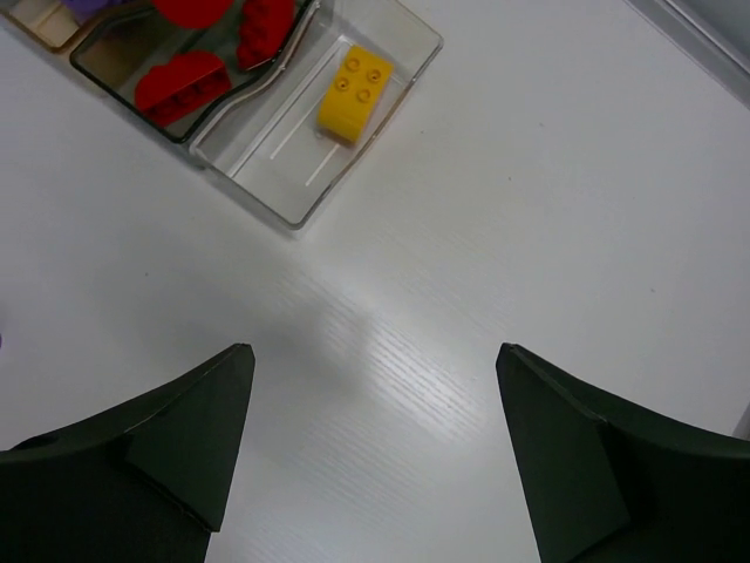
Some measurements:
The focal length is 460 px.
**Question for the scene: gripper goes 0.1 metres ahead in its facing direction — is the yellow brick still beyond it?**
Yes

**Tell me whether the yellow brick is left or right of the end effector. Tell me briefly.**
Relative to my fingers, the yellow brick is on my left.

